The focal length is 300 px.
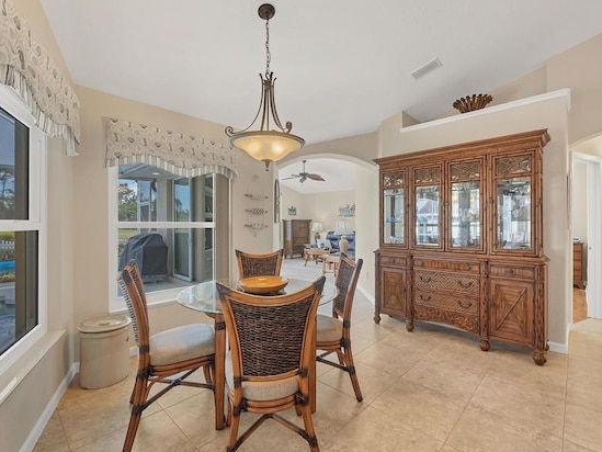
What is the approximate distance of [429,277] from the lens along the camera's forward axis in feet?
11.3

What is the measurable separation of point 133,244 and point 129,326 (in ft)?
2.77

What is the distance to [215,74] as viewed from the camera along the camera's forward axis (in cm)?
289

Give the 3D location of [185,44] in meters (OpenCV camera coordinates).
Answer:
(-0.94, -1.48, 2.45)

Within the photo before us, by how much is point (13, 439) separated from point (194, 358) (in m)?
0.92

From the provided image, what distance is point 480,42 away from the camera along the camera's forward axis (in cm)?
284

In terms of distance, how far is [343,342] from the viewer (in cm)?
226

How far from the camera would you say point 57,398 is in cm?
224

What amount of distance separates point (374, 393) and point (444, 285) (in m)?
1.59

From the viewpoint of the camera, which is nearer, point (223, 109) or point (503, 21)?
point (503, 21)

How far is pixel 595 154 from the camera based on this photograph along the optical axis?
4.02 metres

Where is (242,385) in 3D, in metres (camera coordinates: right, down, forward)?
(-0.30, 0.82, 1.55)

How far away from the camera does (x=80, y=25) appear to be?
2145 millimetres

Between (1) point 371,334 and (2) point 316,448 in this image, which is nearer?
(2) point 316,448

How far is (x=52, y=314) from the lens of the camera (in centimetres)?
236

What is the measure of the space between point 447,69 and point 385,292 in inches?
105

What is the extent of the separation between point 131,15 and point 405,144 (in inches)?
127

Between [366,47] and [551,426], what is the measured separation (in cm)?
319

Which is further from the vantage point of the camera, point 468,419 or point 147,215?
point 147,215

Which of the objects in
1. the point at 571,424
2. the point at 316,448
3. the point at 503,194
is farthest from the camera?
the point at 503,194

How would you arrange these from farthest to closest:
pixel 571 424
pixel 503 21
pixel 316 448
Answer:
1. pixel 503 21
2. pixel 571 424
3. pixel 316 448

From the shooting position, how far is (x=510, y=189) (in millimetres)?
3072

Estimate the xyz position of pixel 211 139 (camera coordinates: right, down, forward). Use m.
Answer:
(-1.11, -1.07, 3.73)
